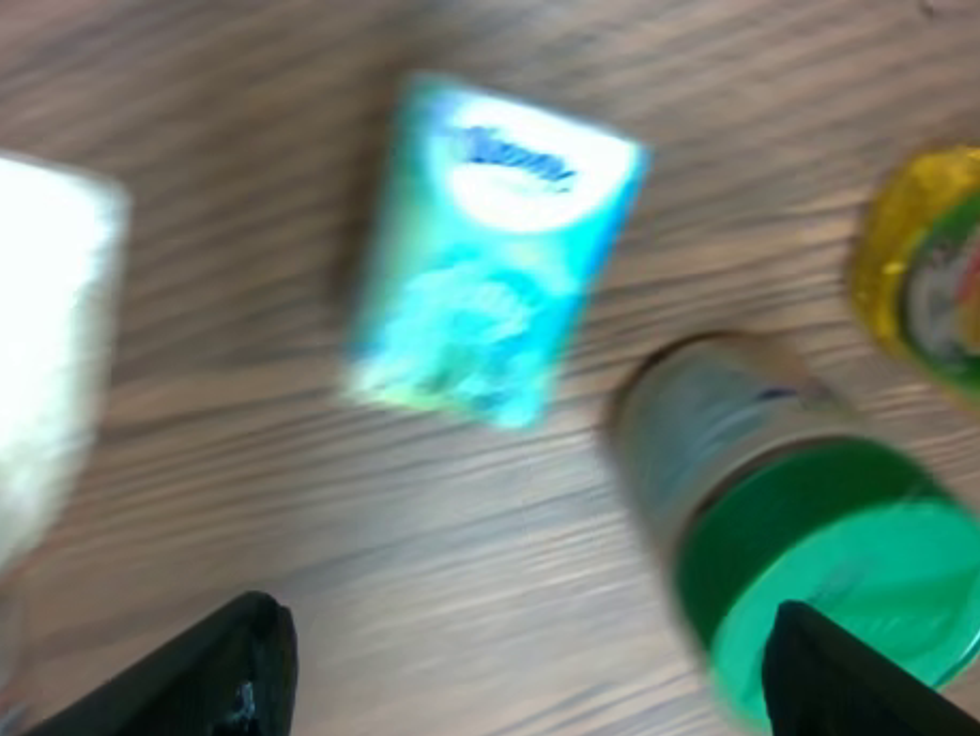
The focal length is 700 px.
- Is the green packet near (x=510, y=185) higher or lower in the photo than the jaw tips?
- higher
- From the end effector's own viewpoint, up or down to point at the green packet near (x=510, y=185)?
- up
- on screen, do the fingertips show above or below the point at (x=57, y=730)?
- above
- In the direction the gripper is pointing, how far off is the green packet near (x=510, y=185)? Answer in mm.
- 76 millimeters
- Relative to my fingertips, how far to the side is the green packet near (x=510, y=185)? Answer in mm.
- 2 millimeters left
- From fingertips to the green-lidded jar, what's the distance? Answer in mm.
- 67 millimeters
